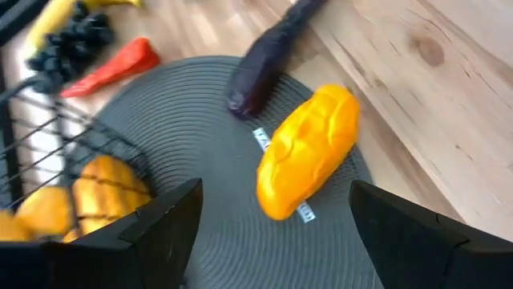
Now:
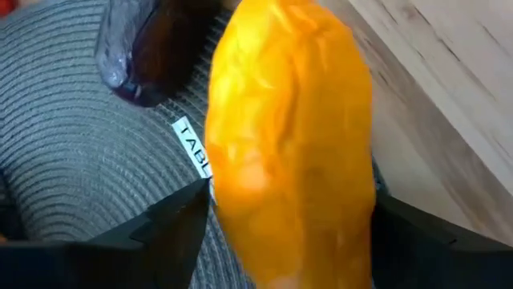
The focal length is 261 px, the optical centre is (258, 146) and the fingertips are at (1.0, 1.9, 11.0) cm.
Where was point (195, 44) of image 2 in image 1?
[269, 91]
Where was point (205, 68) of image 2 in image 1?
[273, 103]
